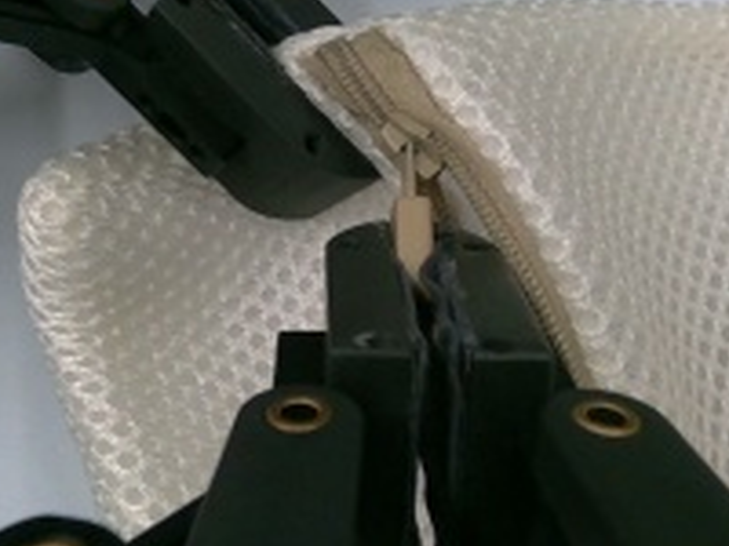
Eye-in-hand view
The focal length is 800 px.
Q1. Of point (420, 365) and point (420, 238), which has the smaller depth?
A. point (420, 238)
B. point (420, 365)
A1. B. point (420, 365)

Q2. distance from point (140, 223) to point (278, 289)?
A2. 1 inch.

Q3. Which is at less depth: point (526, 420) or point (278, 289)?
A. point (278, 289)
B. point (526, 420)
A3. B. point (526, 420)

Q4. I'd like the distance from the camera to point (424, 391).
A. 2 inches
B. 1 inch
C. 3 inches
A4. C. 3 inches

